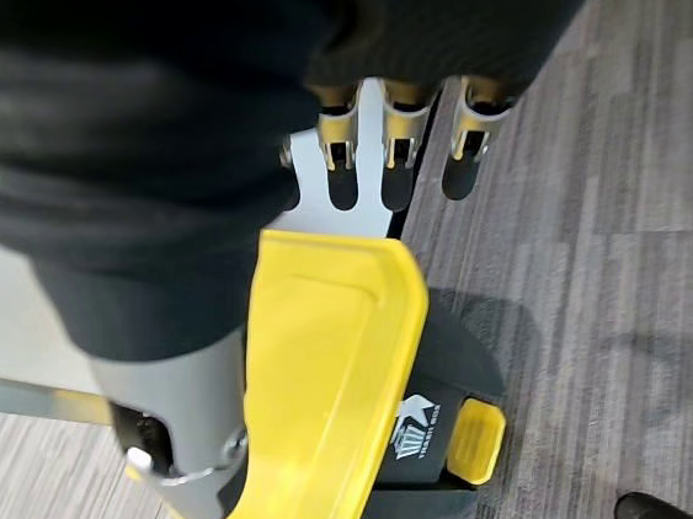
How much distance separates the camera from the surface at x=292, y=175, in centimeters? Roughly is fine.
8
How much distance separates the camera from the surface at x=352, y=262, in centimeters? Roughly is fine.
38
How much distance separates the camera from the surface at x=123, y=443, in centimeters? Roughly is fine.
7
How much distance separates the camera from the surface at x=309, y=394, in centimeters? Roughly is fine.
34
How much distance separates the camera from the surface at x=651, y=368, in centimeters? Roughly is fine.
55
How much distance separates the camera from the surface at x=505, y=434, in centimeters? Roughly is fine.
61
